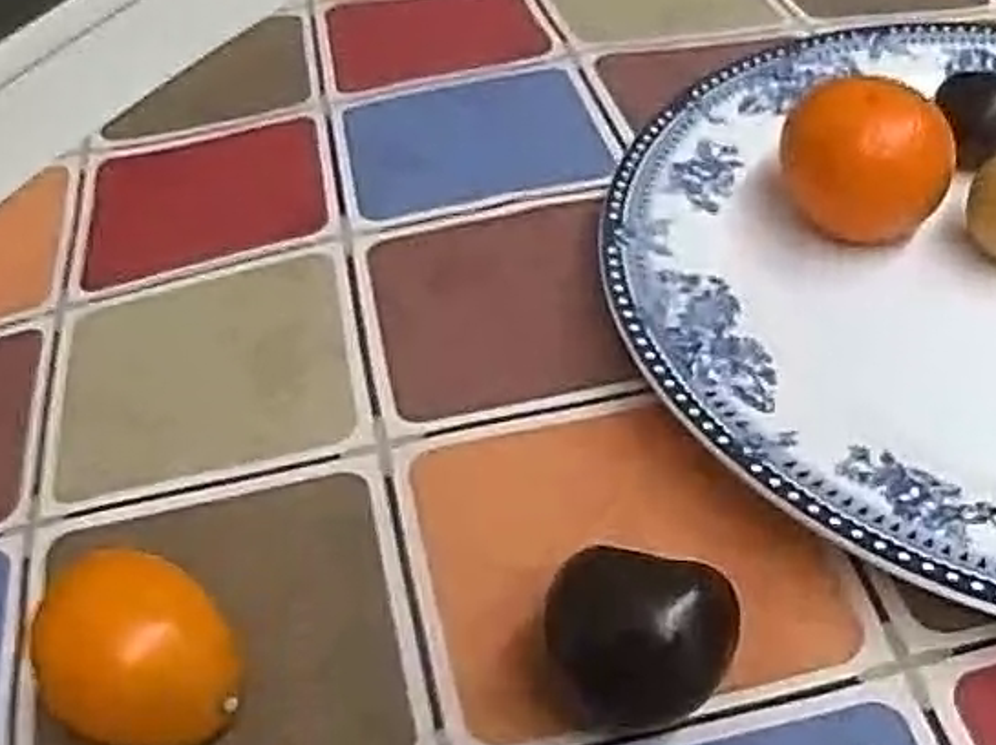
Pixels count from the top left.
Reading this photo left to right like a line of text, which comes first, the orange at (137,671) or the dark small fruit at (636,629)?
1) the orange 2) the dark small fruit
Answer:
1
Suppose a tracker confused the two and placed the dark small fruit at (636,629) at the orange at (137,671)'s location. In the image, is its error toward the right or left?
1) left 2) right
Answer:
1
